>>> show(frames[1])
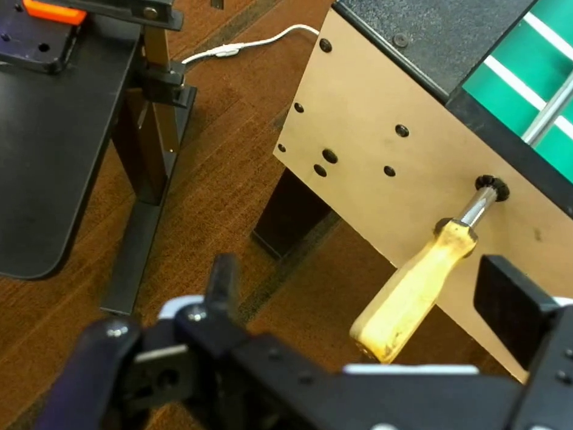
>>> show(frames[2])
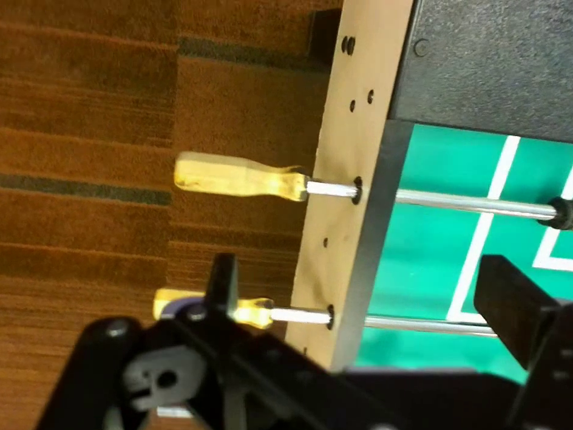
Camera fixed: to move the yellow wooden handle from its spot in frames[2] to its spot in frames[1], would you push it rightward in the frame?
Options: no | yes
yes
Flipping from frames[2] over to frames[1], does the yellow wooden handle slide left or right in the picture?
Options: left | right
right
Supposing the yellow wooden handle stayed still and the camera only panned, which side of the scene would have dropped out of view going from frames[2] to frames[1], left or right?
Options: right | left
right
